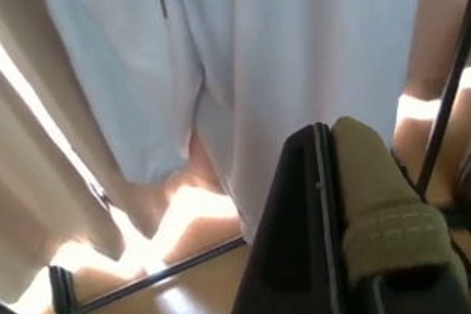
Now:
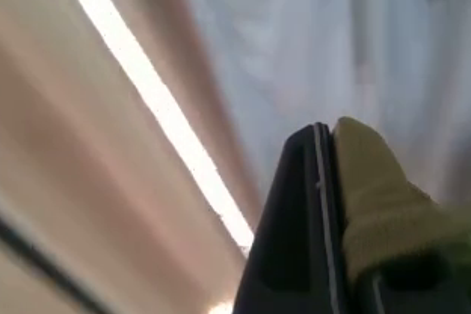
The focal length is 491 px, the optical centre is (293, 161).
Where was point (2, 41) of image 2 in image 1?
out of view
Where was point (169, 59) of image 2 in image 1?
out of view
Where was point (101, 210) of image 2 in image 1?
out of view
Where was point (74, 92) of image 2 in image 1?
out of view
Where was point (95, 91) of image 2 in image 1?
out of view
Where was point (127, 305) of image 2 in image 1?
out of view
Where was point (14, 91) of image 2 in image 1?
out of view
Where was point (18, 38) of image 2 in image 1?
out of view
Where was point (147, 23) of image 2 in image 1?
out of view
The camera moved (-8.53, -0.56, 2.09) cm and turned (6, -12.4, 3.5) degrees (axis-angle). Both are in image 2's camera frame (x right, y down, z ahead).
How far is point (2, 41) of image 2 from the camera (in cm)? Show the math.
Same point in image 1: out of view, so can't triangulate
Depth by eye ≈ 46.2 cm
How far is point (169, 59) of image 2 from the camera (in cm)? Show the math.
Same point in image 1: out of view, so can't triangulate
Depth by eye ≈ 53.0 cm
